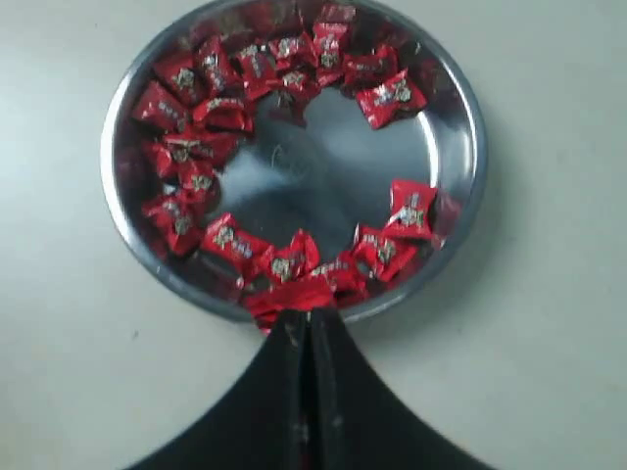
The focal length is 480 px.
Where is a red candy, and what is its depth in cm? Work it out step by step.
Location: (395, 97)
Edge pixels: (364, 113), (417, 87)
Size in pixels = sqrt((417 - 364)^2 + (113 - 87)^2) = 59 px
True size: about 3.9 cm
Depth = focal length * true size / size in pixels = 480 * 3.9 / 59 = 31.7 cm
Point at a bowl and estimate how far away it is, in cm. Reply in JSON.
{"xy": [318, 178], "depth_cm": 32.7}
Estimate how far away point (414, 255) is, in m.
0.296
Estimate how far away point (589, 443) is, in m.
0.284
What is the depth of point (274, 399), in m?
0.077
